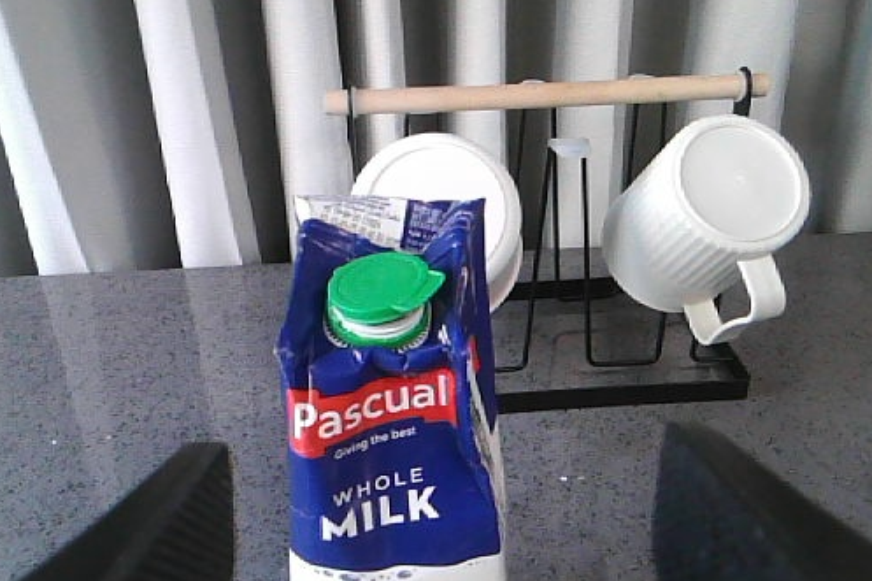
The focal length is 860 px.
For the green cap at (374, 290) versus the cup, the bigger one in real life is the cup.
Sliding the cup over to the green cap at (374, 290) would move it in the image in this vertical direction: down.
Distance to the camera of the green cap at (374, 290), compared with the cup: closer.
